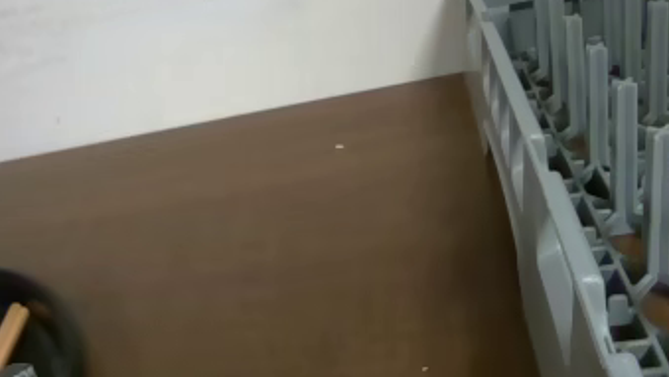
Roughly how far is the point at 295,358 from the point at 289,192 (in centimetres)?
17.3

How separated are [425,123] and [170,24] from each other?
0.835ft

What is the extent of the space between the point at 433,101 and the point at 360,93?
8.3 cm

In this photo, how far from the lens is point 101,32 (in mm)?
599

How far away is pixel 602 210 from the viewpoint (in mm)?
384

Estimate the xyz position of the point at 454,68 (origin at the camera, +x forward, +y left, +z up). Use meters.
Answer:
(0.601, -0.114, 0.114)

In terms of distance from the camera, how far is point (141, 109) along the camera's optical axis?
63.9 cm

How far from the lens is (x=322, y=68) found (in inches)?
23.91

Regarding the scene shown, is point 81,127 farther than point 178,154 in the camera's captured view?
Yes

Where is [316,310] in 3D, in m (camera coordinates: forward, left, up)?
(0.370, 0.010, -0.070)

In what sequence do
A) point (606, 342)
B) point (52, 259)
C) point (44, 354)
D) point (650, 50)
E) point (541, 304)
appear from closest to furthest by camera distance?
point (606, 342) < point (541, 304) < point (44, 354) < point (650, 50) < point (52, 259)

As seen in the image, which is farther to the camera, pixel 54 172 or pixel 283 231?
pixel 54 172

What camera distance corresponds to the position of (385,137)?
1.743 feet

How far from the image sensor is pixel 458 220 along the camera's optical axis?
0.413m

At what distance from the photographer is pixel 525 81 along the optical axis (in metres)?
0.524

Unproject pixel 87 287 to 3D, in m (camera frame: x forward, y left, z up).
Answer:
(0.443, 0.169, -0.067)

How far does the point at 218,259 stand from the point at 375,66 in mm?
263

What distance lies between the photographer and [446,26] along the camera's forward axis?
581 mm

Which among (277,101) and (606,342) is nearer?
(606,342)

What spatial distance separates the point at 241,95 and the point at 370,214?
9.61 inches

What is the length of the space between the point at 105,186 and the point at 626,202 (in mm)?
423

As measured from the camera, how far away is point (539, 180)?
0.823ft

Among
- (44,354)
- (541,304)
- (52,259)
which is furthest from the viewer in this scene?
(52,259)
